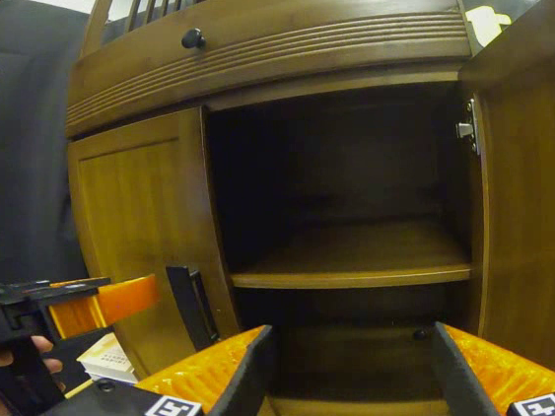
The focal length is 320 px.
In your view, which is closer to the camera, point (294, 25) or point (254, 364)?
point (254, 364)

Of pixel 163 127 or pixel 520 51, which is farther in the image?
pixel 163 127

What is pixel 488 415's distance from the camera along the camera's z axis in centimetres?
5.7

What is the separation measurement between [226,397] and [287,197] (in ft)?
2.221

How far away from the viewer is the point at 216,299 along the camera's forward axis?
0.390 m

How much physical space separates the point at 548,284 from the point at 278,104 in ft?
1.079

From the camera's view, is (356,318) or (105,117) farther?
(356,318)

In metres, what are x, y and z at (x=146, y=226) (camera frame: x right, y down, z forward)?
(-0.179, 0.028, 0.398)

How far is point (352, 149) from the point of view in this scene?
27.50 inches

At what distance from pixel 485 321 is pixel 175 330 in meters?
0.413

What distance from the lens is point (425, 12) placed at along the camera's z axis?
231 millimetres

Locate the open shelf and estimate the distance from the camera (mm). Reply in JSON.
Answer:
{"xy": [353, 260], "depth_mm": 398}

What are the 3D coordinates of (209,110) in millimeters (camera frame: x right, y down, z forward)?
(-82, -123, 341)

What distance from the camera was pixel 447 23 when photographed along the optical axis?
0.225 meters

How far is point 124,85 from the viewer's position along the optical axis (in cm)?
36.4

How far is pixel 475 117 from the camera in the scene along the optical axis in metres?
0.218

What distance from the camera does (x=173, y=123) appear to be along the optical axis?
349mm

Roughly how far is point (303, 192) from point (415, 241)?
36.0 centimetres
